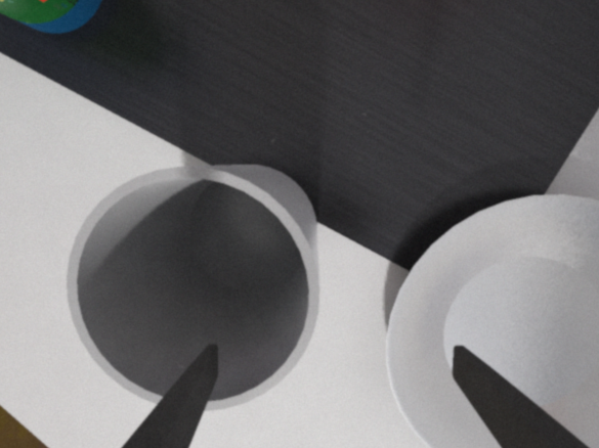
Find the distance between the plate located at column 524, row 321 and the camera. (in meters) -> approx. 0.217 m
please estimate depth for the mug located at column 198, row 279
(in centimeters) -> approx. 20.4 cm
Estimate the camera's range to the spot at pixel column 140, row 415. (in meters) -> approx. 0.240 m
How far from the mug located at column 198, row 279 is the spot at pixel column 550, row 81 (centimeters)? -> approx. 20.5 cm
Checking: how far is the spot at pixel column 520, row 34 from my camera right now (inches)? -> approx. 7.8 in
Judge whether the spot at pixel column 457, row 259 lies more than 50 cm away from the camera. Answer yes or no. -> no
